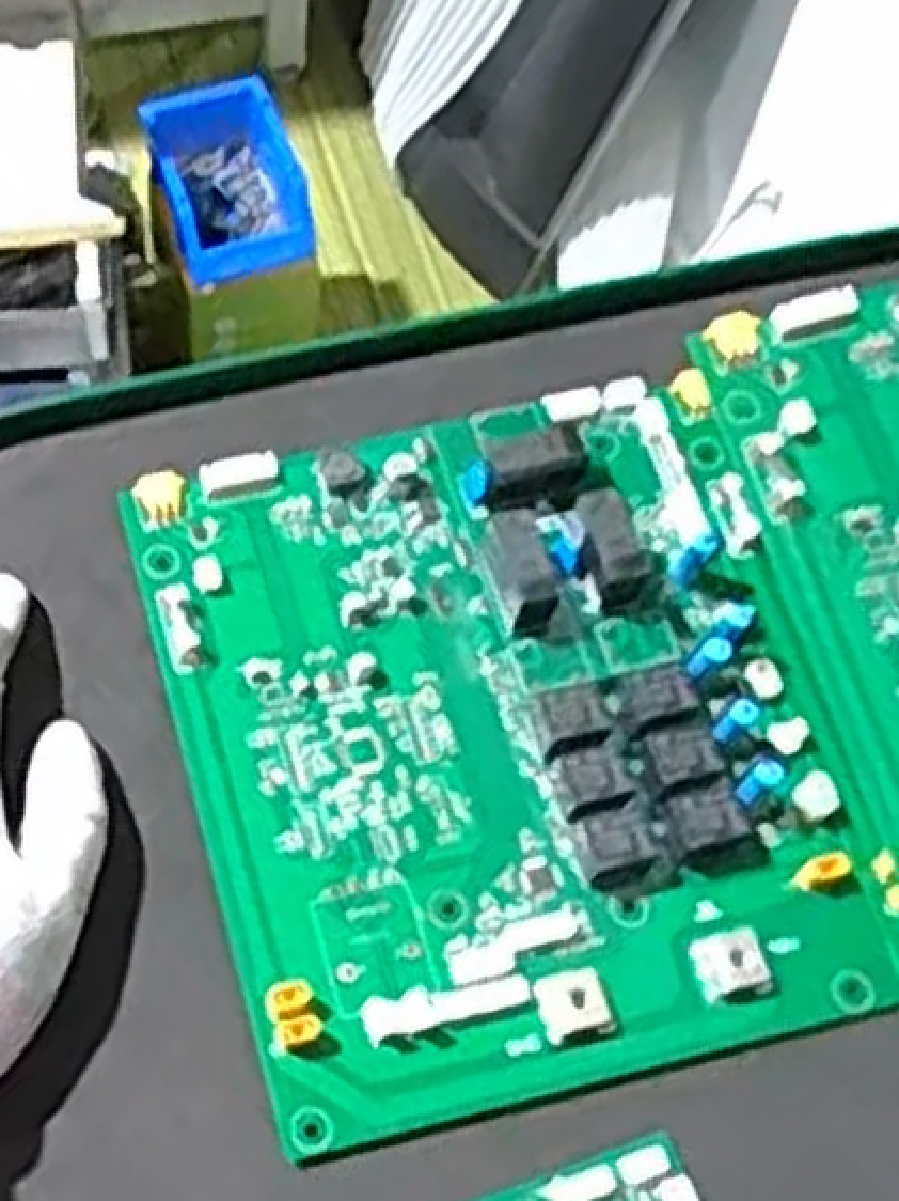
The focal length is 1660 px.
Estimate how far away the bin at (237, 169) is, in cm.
134.4
